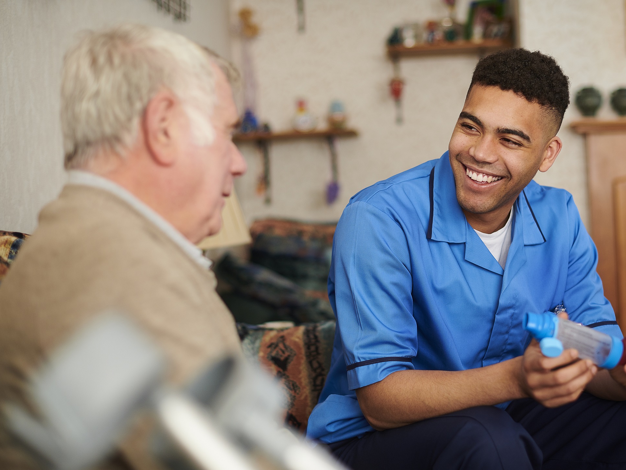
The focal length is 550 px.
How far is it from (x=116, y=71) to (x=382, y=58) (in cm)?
303

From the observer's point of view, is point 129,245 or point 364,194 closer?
point 129,245

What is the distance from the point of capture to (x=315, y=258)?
3072mm

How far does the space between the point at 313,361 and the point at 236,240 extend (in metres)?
1.11

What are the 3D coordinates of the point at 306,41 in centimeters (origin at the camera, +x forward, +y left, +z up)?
(356, 4, 125)

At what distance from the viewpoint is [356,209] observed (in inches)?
46.1

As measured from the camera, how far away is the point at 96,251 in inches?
22.2

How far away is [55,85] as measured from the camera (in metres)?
1.65

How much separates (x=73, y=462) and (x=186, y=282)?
246mm

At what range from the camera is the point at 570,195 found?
56.4 inches

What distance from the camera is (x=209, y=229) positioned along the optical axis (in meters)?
0.80

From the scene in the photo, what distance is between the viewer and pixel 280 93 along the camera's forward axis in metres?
3.60

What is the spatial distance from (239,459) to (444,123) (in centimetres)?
331

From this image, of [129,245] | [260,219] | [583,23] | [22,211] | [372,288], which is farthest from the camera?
[260,219]

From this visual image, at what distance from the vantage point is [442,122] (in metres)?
3.45

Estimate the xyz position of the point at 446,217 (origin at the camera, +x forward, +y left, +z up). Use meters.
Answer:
(1.24, -0.31, 0.04)

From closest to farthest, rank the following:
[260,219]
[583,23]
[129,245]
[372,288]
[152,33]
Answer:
[129,245], [152,33], [372,288], [583,23], [260,219]

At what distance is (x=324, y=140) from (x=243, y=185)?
2.01ft

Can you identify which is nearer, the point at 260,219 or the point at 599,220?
the point at 599,220

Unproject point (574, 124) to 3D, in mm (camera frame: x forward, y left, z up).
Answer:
(2800, -1355, 571)

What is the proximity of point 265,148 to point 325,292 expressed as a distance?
1107 mm

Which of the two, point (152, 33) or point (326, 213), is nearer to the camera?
point (152, 33)

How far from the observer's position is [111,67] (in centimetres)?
68
